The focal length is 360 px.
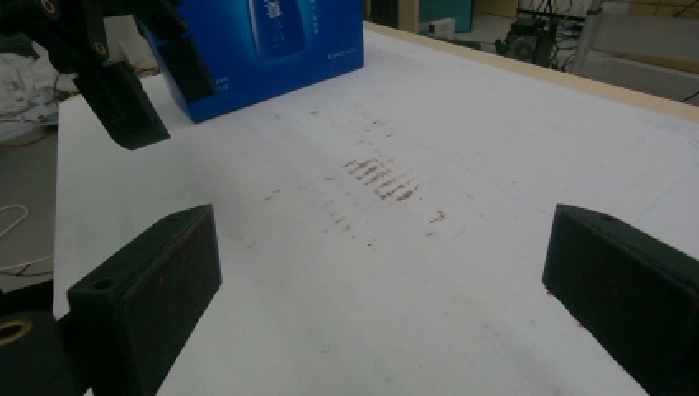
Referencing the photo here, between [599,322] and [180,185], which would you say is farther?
[180,185]

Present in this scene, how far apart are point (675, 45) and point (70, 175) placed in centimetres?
208.5

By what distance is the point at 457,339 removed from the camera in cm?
19.0

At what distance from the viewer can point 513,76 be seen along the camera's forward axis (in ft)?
1.440

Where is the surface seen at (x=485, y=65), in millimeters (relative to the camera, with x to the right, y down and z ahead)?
(183, -178, 480)

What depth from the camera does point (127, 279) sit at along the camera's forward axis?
0.061m

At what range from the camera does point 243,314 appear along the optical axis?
0.217 m

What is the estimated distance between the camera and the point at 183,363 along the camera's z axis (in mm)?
196

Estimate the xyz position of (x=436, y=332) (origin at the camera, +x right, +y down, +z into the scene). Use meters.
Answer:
(0.047, 0.073, 0.194)

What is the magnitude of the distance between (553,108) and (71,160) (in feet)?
1.728

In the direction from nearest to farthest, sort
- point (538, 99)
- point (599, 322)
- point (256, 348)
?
point (599, 322), point (256, 348), point (538, 99)

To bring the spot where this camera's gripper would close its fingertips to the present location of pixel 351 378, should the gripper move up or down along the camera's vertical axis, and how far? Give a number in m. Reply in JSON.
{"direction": "down", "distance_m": 0.085}

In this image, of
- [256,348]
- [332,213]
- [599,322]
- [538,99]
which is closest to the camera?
[599,322]

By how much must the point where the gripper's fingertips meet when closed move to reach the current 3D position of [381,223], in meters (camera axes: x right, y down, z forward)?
(0.015, 0.012, 0.152)

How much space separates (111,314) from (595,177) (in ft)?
1.053

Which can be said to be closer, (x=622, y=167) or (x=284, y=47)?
(x=622, y=167)

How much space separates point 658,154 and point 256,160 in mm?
348

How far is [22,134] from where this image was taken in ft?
7.216

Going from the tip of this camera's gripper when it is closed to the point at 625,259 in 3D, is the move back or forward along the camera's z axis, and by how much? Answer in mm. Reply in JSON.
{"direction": "back", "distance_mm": 40}

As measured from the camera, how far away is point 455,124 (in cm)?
36.6

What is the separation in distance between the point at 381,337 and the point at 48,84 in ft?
9.836

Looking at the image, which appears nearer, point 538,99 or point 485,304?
point 485,304

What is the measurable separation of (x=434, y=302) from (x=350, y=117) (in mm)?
248

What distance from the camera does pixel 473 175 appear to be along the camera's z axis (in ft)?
0.975

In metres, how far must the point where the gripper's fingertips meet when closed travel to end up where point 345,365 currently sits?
0.110

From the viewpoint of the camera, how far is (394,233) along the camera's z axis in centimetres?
25.5

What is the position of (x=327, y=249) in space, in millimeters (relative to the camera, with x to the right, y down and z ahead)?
(-15, 36, 250)
